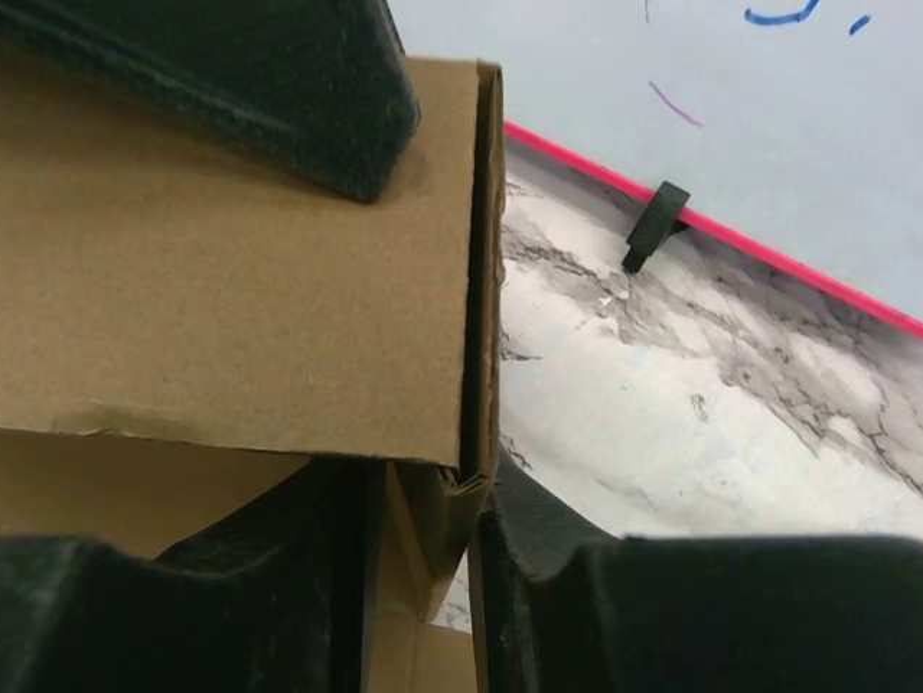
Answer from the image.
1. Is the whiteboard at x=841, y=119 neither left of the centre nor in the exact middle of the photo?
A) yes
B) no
A) yes
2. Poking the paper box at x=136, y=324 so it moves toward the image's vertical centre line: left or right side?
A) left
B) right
A) left
